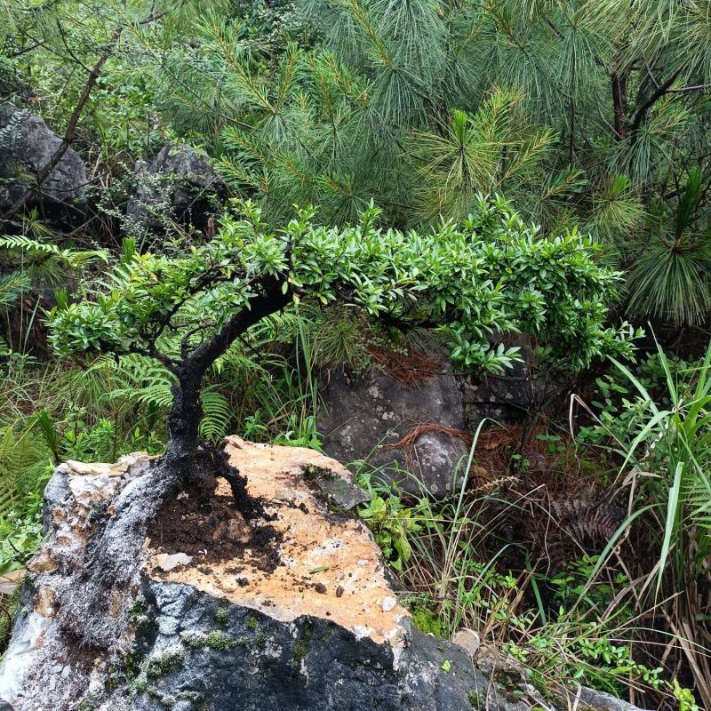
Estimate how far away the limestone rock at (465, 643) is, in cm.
237.7
